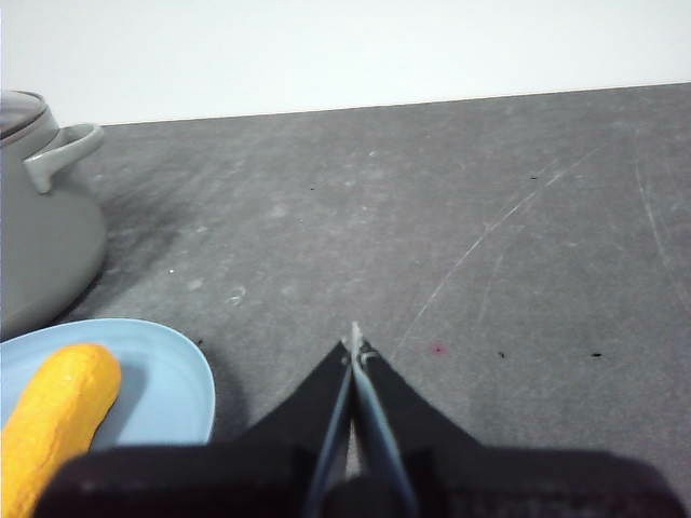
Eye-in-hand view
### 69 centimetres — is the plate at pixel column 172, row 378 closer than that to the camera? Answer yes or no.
yes

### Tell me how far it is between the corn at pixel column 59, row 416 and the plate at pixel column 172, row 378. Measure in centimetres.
approximately 6.5 centimetres

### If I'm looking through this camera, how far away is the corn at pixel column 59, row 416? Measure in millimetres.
approximately 239 millimetres

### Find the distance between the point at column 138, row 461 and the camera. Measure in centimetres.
approximately 5.4 centimetres

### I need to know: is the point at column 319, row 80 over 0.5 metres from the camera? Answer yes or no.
yes

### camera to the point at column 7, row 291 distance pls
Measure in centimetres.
approximately 31.2 centimetres

